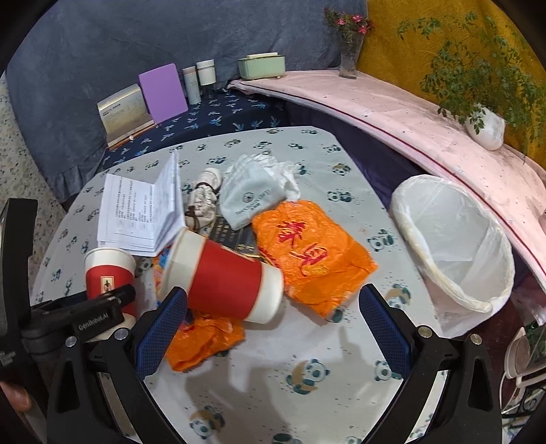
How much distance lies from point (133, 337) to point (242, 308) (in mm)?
93

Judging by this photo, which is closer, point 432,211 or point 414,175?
point 432,211

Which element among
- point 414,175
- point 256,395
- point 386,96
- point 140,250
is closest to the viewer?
point 256,395

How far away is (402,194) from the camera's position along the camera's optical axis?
10.18 inches

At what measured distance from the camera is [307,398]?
0.448ft

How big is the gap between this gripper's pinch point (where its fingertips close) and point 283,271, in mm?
68

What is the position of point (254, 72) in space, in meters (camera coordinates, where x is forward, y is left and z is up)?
(0.724, 0.087, 0.677)

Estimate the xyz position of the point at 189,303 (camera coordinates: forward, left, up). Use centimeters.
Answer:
(13.8, 6.2, -5.3)

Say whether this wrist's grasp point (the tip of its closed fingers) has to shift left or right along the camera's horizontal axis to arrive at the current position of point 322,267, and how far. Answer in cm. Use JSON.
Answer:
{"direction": "right", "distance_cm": 4.6}

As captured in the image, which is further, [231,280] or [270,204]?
[270,204]

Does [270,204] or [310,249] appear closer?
[310,249]

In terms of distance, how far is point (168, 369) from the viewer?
0.154 metres

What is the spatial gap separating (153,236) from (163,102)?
2.447 feet

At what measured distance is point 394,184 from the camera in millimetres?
578

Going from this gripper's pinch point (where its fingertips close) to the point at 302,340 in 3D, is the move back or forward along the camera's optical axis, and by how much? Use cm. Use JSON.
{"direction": "forward", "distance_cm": 4.4}

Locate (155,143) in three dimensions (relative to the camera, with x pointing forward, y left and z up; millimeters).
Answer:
(555, 379, 273)

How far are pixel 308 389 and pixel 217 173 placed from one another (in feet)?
0.938

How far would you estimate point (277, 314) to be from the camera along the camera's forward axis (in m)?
0.191

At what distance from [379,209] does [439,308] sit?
0.160 m

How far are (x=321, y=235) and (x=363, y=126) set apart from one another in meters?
0.357

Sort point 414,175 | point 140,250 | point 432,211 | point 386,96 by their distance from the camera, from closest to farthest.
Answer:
1. point 140,250
2. point 432,211
3. point 414,175
4. point 386,96

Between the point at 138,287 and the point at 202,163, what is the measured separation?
0.838 feet

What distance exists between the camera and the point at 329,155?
36.6 centimetres

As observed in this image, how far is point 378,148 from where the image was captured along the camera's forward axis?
21.45 inches

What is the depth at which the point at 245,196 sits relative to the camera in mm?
257

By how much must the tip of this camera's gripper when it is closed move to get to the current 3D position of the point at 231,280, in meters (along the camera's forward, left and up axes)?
(0.014, 0.031, 0.001)

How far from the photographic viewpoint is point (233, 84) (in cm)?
82.4
